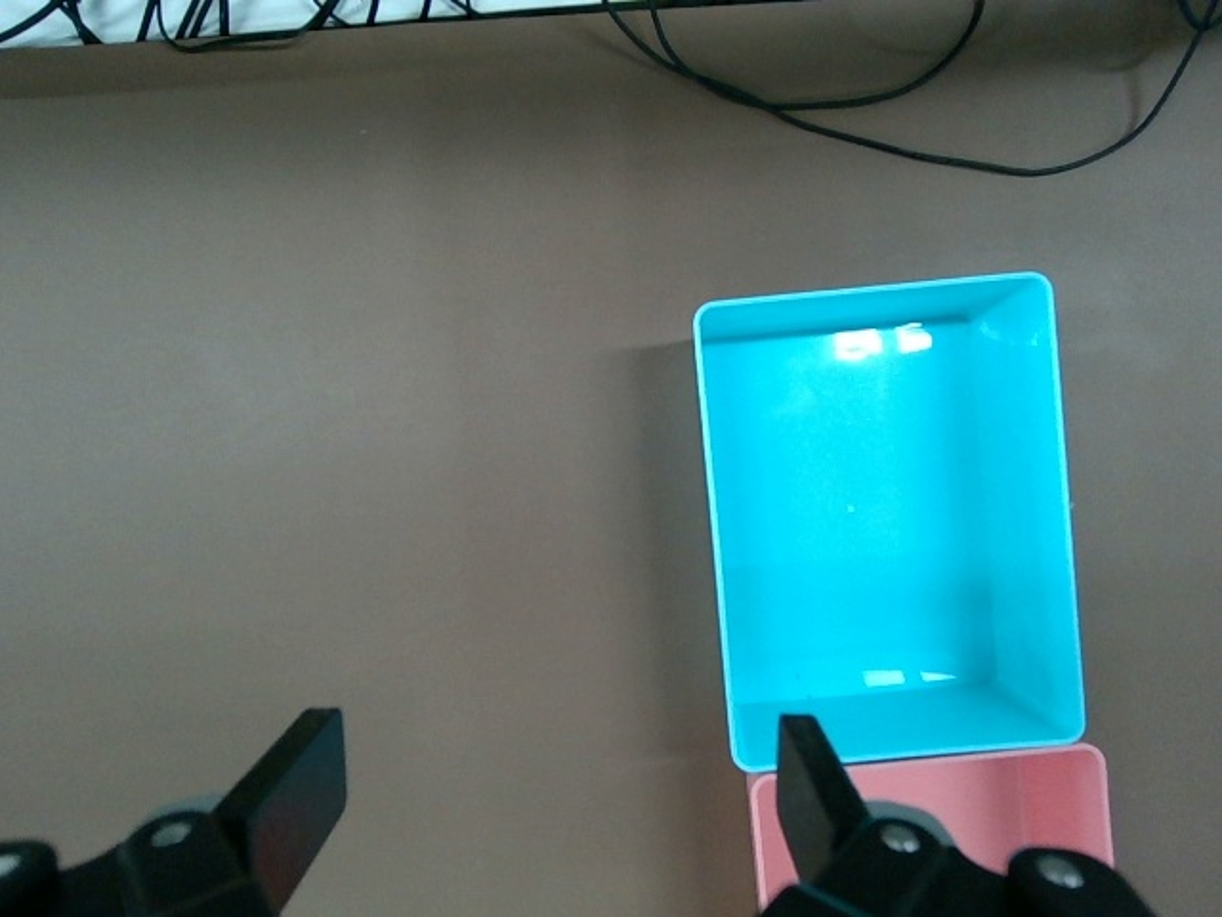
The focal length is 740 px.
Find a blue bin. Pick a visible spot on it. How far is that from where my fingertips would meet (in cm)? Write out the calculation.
Where the fingertips would meet: pixel (567, 730), depth ≈ 16.4 cm
Blue bin: pixel (879, 533), depth ≈ 59.1 cm
Forward = object depth - fingertip depth = 59.1 - 16.4 = 42.7 cm
Right of the fingertips ≈ 22.2 cm
Down from the fingertips ≈ -0.2 cm
Straight-line distance = √(forward² + right² + down²) = √(42.7² + 22.2² + (-0.2)²) = 48.1 cm
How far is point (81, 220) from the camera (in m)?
0.60
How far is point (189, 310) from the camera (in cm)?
60.1
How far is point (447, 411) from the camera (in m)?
0.60
